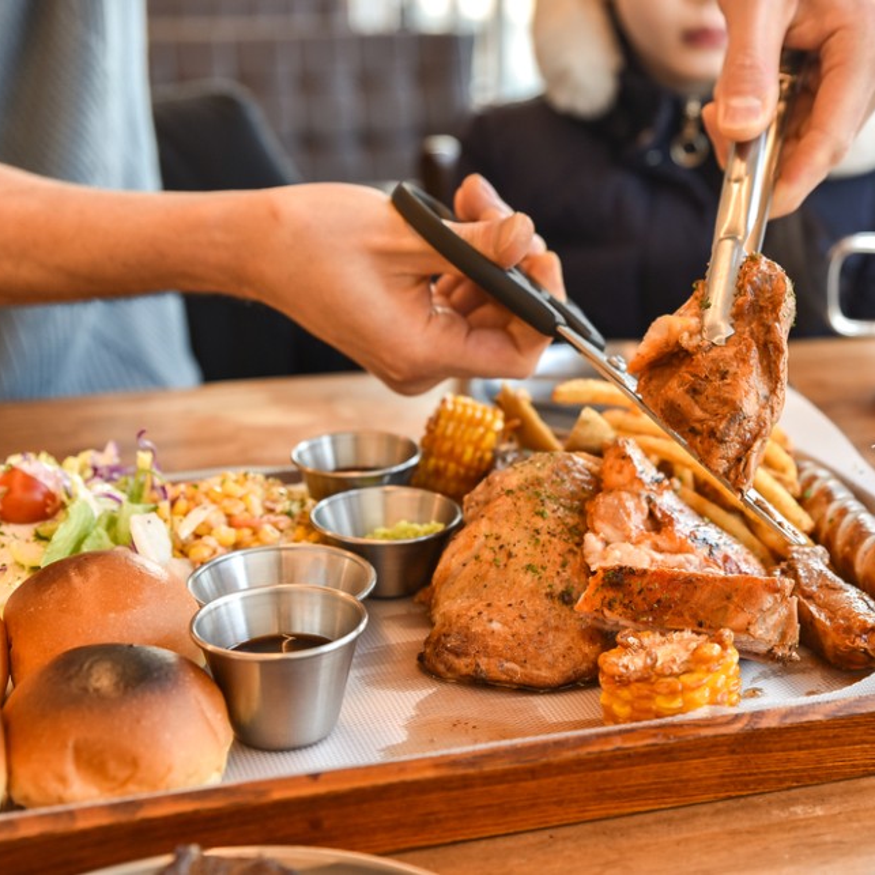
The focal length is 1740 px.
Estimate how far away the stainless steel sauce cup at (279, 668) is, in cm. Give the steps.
Edge pixels: (190, 622), (368, 622)
True size ≈ 6.2 cm
Apparent size = 368 - 190 = 178 px
Depth = focal length · true size / apparent size = 1740 · 6.2 / 178 = 60.6 cm
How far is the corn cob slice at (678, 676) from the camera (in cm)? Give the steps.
Edge pixels: (598, 679), (740, 667)
True size ≈ 5.0 cm
Apparent size = √((740 - 598)² + (679 - 667)²) = 143 px
Depth = focal length · true size / apparent size = 1740 · 5.0 / 143 = 60.8 cm
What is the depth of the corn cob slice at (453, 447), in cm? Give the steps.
Edge pixels: (475, 399), (441, 493)
True size ≈ 4.5 cm
Apparent size = √((475 - 441)² + (493 - 399)²) = 100 px
Depth = focal length · true size / apparent size = 1740 · 4.5 / 100 = 78.3 cm
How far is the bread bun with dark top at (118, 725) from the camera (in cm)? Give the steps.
Edge pixels: (5, 726), (232, 726)
True size ≈ 7.3 cm
Apparent size = 232 - 5 = 227 px
Depth = focal length · true size / apparent size = 1740 · 7.3 / 227 = 56.0 cm
